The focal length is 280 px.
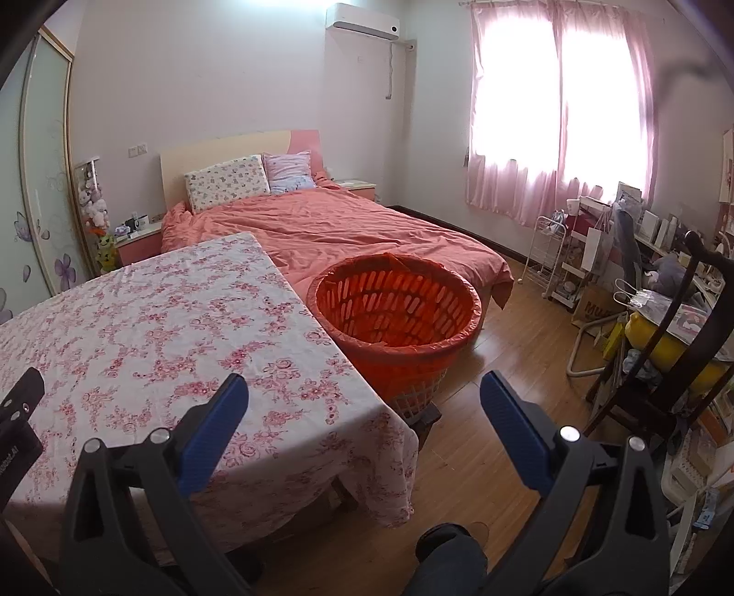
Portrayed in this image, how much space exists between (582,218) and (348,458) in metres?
2.064

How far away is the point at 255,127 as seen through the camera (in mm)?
2025

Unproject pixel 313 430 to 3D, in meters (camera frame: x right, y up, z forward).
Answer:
(-0.046, -0.114, 0.224)

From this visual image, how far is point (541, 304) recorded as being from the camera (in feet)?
5.812

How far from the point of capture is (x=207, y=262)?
49.8 cm

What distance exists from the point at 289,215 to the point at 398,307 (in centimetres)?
129.7

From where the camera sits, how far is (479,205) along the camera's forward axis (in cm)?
244.2

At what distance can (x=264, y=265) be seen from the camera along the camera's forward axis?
0.486 metres

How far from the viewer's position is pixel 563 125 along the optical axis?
1501 millimetres

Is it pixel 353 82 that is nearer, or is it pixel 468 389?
pixel 468 389

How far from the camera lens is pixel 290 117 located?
215.3 cm

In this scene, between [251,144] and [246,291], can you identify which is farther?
[251,144]

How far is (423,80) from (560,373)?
3115 mm

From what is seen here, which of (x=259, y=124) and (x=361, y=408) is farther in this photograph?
(x=259, y=124)

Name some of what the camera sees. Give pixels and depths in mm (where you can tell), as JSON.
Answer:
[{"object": "bed", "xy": [344, 229], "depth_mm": 1413}, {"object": "wooden floor", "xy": [504, 366]}, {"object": "cluttered desk", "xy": [665, 275]}, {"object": "orange basket", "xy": [394, 307], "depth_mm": 590}]

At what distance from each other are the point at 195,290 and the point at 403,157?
10.639ft

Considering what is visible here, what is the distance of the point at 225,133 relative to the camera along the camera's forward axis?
1.893m

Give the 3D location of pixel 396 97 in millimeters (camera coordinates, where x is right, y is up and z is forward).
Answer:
(351, 2337, 2656)
